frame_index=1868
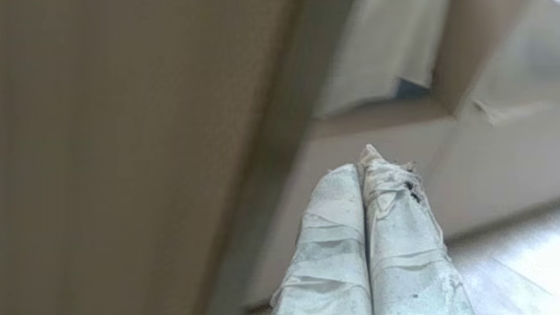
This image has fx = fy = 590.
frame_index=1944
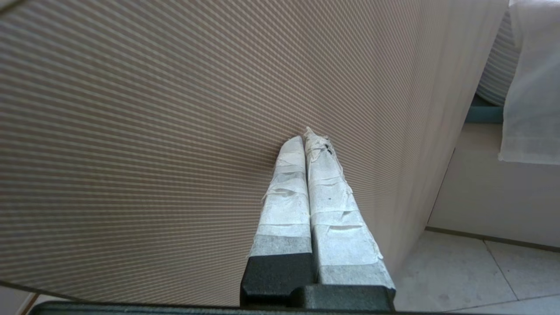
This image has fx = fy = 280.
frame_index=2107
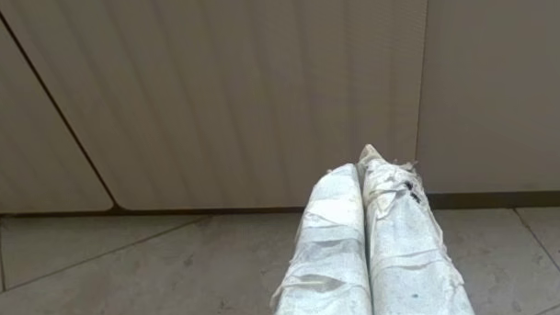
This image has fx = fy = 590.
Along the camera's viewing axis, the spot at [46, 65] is 0.67 meters out.
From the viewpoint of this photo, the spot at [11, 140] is 0.77 meters away.
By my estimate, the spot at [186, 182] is 0.82 meters from the camera.
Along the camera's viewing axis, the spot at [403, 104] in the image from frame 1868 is 1.06 meters out.
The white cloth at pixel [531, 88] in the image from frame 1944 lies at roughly 0.45 meters from the camera.
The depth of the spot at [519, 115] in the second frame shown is 0.49 meters.
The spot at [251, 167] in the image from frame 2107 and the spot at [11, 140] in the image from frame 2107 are 0.31 meters apart.
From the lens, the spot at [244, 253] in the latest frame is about 0.86 meters away.
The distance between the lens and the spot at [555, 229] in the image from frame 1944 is 0.64 meters.
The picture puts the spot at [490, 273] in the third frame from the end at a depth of 1.55 meters.
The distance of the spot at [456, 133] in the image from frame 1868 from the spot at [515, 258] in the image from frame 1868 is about 0.67 meters.
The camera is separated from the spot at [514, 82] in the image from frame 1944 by 0.44 meters.
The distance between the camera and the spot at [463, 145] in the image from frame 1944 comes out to 0.51 meters.
